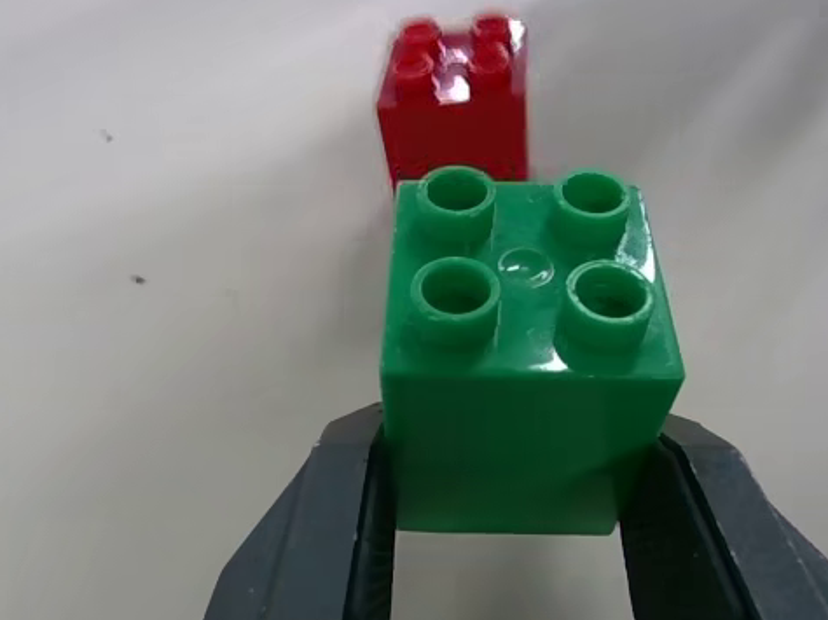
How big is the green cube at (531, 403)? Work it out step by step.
Real span ≈ 4.6 cm
Edge pixels: (530, 531), (535, 184)
Span in the image = √((535 - 530)² + (531 - 184)²) = 347 px
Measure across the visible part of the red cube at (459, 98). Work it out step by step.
Real span ≈ 3.3 cm
Edge pixels: (377, 103), (525, 95)
Span in the image = √((525 - 377)² + (103 - 95)²) = 148 px
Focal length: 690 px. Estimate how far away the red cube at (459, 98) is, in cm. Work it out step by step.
Distance = focal length · real span / span in the image = 690 · 3.3 / 148 = 15.4 cm
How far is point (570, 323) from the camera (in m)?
0.07
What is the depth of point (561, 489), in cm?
8.5
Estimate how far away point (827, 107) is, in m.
0.19
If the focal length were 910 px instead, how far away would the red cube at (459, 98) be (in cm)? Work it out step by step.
Distance = focal length · real span / span in the image = 910 · 3.3 / 148 = 20.3 cm
